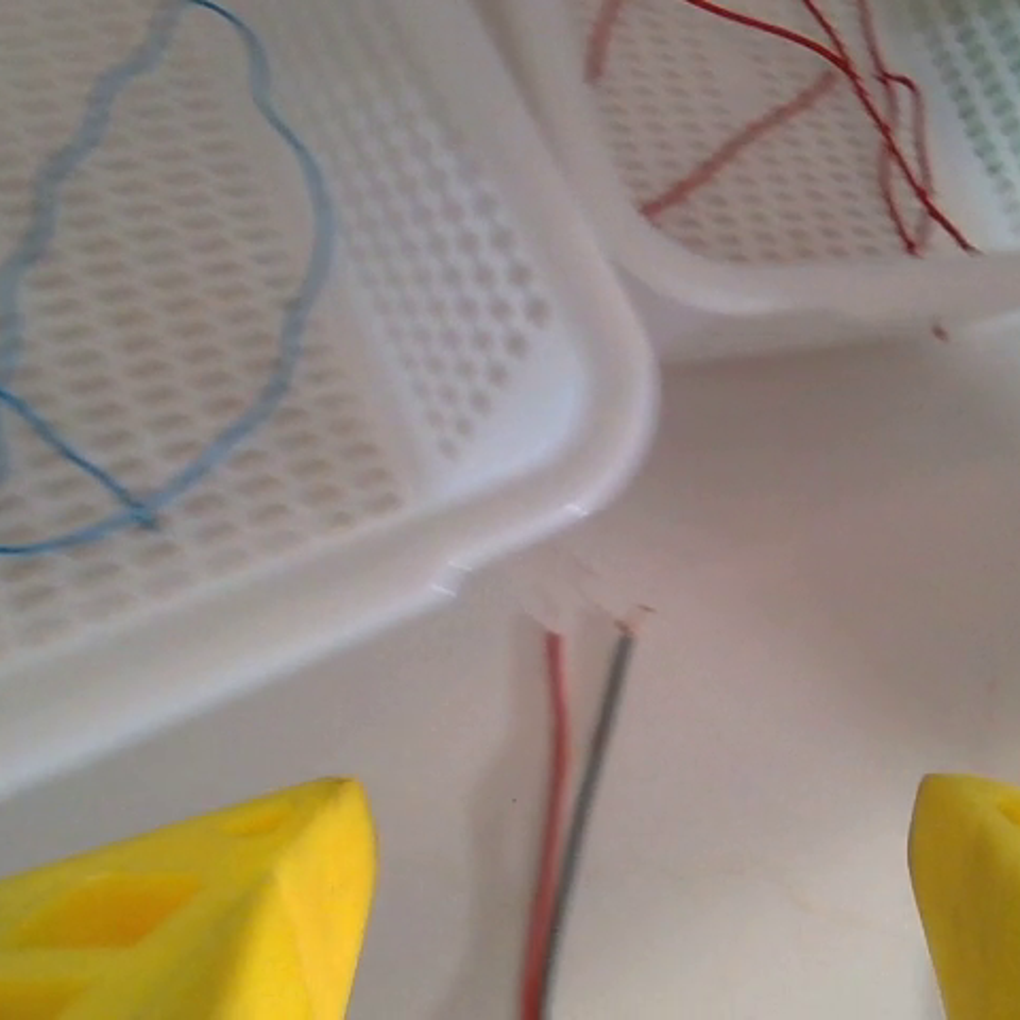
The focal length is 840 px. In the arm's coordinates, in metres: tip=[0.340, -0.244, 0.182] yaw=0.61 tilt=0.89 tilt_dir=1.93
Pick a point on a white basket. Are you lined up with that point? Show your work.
White basket: at (468, 409)
Spot straight below the gripper: (475, 850)
Error right in the image ≈ -0.015 m
Error up in the image ≈ 0.115 m
Image right, in the arm's axes = (cos(yaw), sin(yaw)) = (cos(0.61), sin(0.61)) = (0.820, 0.573)
Image up, in the arm's axes = (-sin(yaw), cos(yaw)) = (-0.573, 0.820)
Move = error right × image right + error up × image up = -0.015 × (0.820, 0.573) + 0.115 × (-0.573, 0.820) = (-0.078, 0.086) m
New position = tip + move = (0.340, -0.244) + (-0.078, 0.086) = (0.262, -0.158) m
Distance to move = √((-0.078)² + 0.086²) = 0.116 m
Lined up (within 0.02 m)? 0.116 ≥ 0.02, so no
